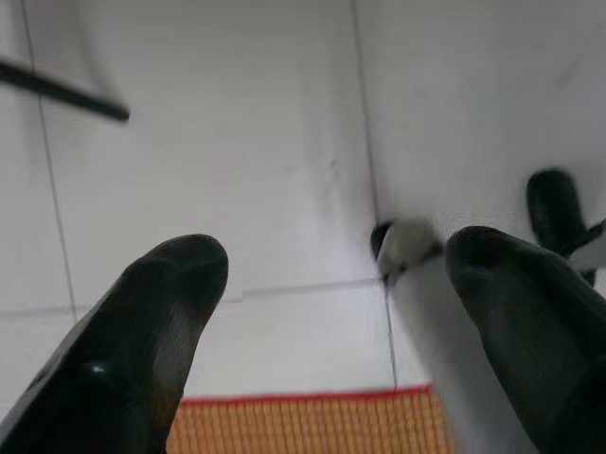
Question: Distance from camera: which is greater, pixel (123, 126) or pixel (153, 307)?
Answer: pixel (123, 126)

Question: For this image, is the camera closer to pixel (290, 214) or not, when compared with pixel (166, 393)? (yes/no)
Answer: no

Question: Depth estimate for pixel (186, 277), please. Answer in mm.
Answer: Roughly 79 mm.

